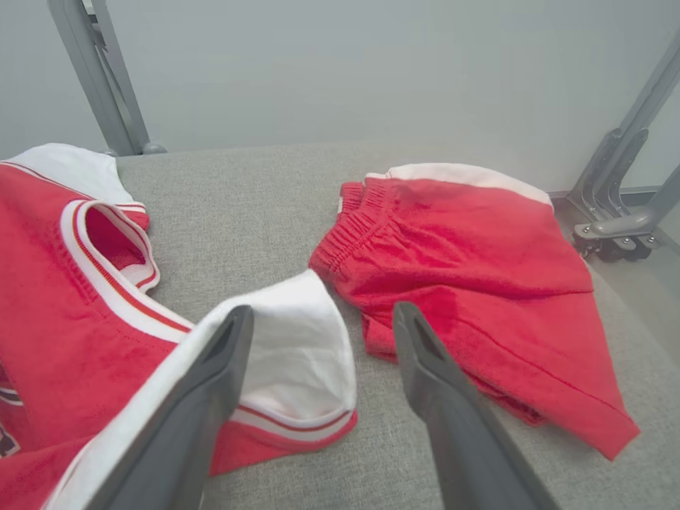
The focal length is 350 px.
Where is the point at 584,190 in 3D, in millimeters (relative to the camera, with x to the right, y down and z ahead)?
(564, -149, 849)

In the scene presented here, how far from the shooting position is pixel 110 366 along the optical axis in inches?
5.39

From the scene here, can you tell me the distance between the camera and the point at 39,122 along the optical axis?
530mm

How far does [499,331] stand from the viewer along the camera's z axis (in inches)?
6.43

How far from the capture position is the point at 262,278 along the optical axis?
21.6 centimetres

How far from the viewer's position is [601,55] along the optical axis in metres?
0.64

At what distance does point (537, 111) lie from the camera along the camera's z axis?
2.280 feet

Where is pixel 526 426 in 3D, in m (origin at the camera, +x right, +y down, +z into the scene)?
(0.087, 0.080, 0.161)

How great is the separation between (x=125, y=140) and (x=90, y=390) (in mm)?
587

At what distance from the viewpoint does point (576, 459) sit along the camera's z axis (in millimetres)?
151

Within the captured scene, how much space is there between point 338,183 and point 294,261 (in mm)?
108

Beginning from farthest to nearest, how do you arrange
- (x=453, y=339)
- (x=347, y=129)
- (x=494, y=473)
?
1. (x=347, y=129)
2. (x=453, y=339)
3. (x=494, y=473)

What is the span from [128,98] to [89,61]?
6.8cm

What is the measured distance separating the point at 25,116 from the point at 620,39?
0.98 metres

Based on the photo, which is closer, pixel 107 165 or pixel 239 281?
pixel 239 281

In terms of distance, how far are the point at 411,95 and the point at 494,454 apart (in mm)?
659

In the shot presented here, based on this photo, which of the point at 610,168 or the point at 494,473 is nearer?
the point at 494,473

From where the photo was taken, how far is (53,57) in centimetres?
48.4

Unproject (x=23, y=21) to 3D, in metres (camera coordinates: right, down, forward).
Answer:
(-0.426, -0.316, 0.449)

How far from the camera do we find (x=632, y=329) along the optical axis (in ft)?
0.69

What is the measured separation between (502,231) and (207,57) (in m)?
0.52

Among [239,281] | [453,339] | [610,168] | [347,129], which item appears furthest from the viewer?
[610,168]

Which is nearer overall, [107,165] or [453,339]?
[453,339]
